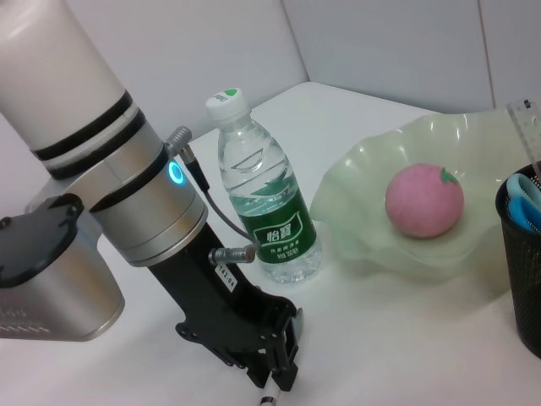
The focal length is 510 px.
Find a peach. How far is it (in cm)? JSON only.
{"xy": [424, 202], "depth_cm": 41.9}
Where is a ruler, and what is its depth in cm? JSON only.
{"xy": [528, 127], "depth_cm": 30.1}
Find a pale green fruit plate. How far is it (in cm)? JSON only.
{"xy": [355, 220], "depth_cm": 46.9}
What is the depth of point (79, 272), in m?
0.219
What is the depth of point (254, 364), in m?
0.351
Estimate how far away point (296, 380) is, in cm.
37.0
